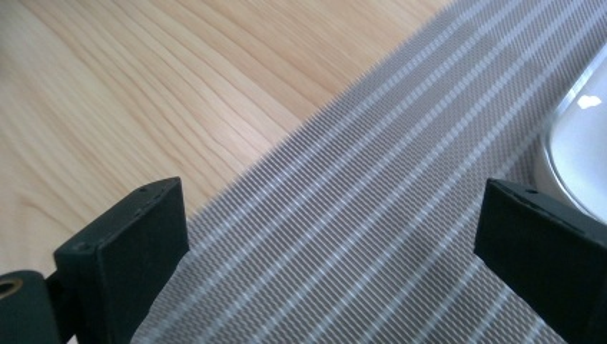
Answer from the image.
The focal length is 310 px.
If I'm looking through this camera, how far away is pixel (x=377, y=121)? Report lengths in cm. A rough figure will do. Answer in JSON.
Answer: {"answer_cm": 14}
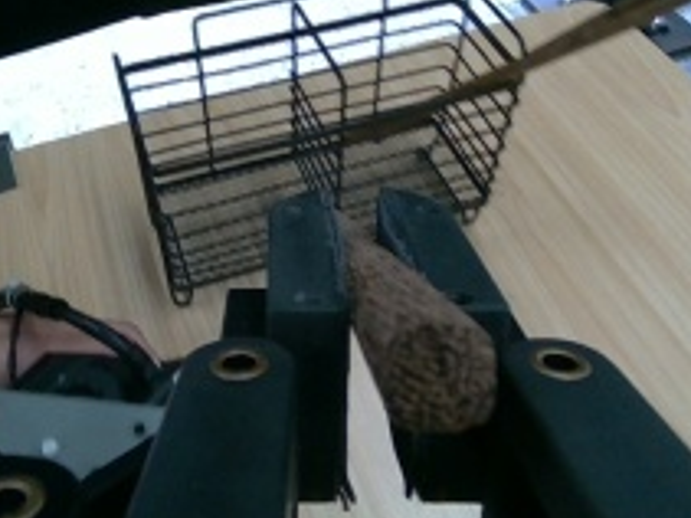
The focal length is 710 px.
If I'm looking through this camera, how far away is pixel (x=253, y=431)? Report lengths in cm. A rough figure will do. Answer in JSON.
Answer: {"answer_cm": 6}
